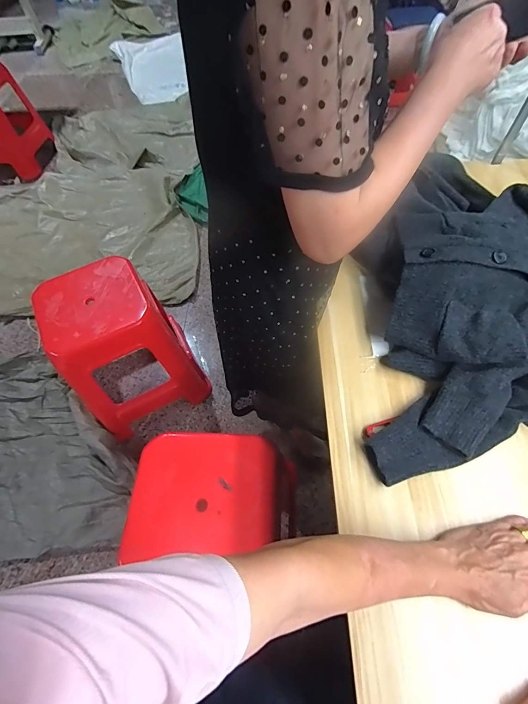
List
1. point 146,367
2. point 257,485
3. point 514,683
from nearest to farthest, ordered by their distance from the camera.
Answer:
point 514,683 → point 257,485 → point 146,367

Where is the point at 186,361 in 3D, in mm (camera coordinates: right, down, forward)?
(-275, 32, 1196)

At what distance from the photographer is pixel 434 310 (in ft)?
1.797

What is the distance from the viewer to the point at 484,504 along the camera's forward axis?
1.581 feet

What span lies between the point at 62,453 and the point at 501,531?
131.3 centimetres

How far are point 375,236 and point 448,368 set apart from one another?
0.298 meters

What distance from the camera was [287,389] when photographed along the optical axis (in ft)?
3.493

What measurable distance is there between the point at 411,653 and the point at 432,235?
61.2cm

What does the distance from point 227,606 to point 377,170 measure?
1.342 ft

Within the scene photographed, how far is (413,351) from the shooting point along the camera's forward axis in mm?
567

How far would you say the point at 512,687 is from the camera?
0.384 m

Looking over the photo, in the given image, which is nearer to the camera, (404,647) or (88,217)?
(404,647)

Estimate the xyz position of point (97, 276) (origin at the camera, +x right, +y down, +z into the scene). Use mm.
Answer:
(-503, -229, 1025)

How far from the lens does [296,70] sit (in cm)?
26.6

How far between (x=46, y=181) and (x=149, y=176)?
24.88 inches

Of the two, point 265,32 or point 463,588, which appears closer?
point 265,32

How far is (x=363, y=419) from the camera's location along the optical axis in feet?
1.801

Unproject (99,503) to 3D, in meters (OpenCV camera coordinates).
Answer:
(-0.557, 0.514, 1.146)

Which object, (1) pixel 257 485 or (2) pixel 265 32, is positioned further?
(1) pixel 257 485

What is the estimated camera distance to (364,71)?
28.0cm

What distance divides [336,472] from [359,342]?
23.8cm

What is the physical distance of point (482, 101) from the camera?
1.799 m

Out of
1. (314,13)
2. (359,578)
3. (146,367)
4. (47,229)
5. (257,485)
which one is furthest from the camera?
(47,229)
